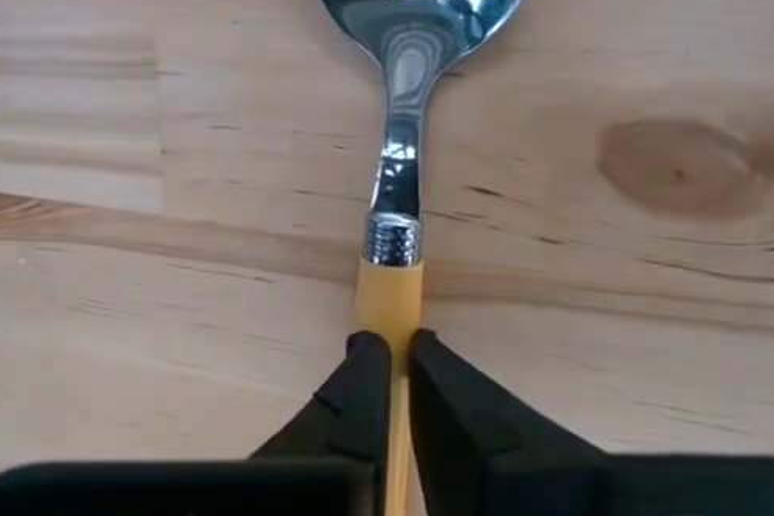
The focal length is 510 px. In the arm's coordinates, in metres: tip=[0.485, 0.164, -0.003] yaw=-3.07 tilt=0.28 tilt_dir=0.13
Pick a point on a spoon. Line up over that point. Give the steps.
Spoon: pixel (400, 147)
Spot straight below the gripper: (402, 350)
Offset right in the image ≈ -0.001 m
Offset up in the image ≈ 0.044 m
Image right, in the arm's axes = (cos(yaw), sin(yaw)) = (cos(-3.07), sin(-3.07)) = (-0.997, -0.072)
Image up, in the arm's axes = (-sin(yaw), cos(yaw)) = (0.072, -0.997)
Move = offset right · image right + offset up · image up = -0.001 · (-0.997, -0.072) + 0.044 · (0.072, -0.997) = (0.004, -0.044) m
New position = tip + move = (0.485, 0.164) + (0.004, -0.044) = (0.489, 0.120) m
Length of the move = √(0.004² + (-0.044)²) = 0.044 m
Lined up to begin with (within 0.02 m)? 0.044 ≥ 0.02, so no
